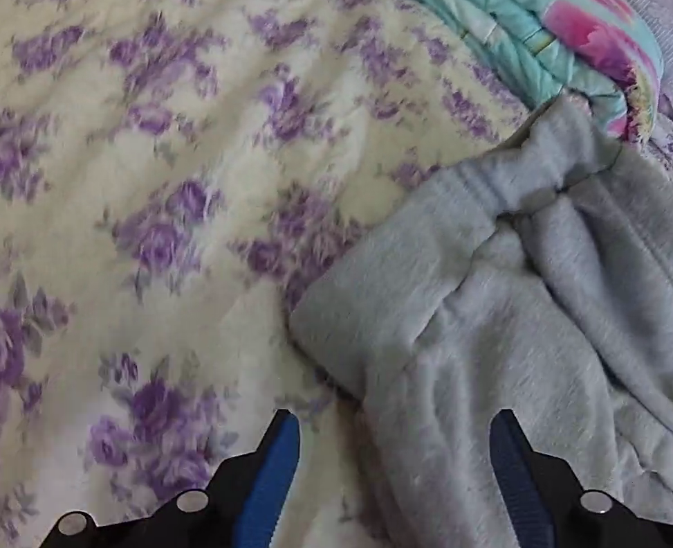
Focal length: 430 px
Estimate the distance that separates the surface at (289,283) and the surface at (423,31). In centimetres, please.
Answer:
Somewhere around 27.3 cm.
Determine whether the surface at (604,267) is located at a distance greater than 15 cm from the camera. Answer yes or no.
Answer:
Yes
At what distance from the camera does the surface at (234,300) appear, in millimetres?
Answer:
157 mm.
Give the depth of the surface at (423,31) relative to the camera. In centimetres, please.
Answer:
Roughly 31.8 cm.
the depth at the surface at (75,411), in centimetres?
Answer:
Maybe 11.1 cm.
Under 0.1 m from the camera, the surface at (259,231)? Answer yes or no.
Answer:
No
